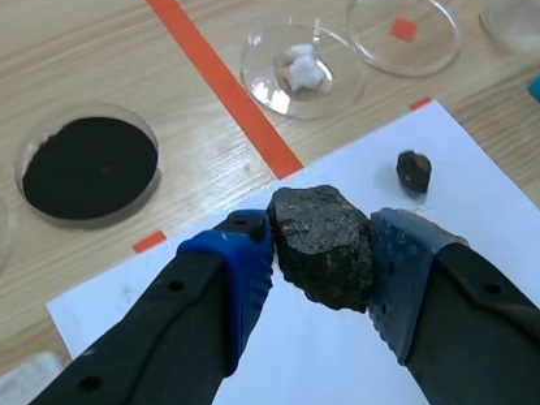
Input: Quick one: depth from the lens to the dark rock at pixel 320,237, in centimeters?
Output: approximately 14.5 centimeters
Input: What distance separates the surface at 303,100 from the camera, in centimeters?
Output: approximately 37.0 centimeters
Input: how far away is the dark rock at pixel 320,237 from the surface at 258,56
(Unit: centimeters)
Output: approximately 27.1 centimeters
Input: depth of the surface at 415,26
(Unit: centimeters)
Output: approximately 41.8 centimeters
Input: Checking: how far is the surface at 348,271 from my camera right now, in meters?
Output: approximately 0.143 meters
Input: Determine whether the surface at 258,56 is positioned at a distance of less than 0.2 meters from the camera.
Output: no
